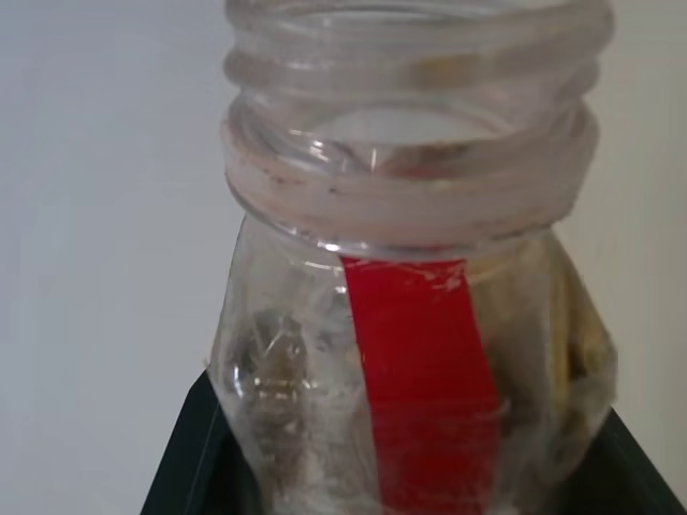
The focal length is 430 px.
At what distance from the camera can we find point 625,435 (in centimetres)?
6.8

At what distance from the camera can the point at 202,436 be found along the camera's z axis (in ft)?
0.208

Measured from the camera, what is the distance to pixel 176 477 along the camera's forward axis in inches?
2.30

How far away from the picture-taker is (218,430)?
6.4cm
